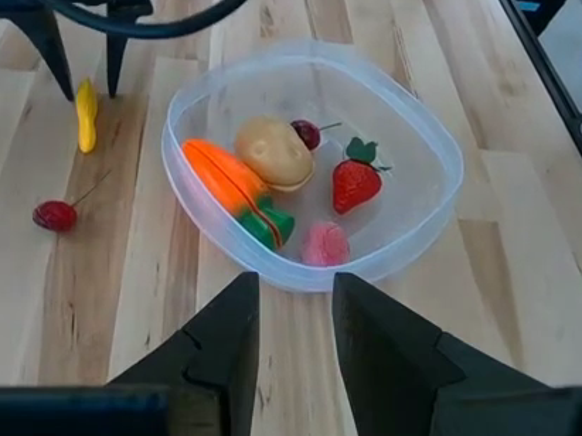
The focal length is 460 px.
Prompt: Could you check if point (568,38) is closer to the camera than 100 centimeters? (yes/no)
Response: No

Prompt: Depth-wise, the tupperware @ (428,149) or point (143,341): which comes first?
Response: The closer one is point (143,341).

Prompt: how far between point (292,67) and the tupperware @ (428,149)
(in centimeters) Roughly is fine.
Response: I'd say 12 centimeters.

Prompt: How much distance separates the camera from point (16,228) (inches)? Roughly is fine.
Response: The depth is 11 inches.

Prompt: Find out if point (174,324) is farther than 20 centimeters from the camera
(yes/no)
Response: Yes

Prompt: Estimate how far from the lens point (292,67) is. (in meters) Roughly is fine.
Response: I'd say 0.36 meters.

